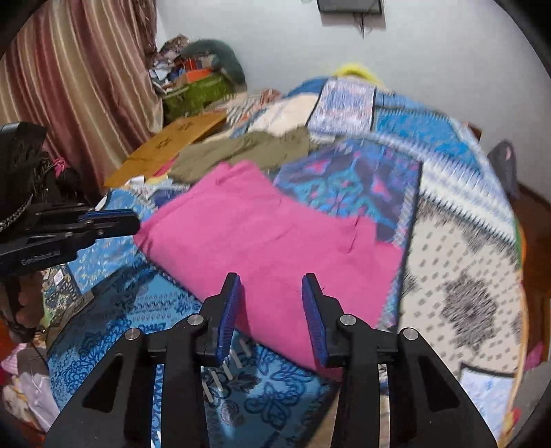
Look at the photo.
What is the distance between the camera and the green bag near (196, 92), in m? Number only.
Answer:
1.276
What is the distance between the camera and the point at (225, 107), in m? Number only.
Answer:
0.952
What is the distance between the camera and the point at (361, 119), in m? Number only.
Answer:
0.467
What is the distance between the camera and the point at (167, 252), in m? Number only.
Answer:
0.171
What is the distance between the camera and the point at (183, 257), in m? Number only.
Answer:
0.165
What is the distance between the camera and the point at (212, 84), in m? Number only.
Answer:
1.358
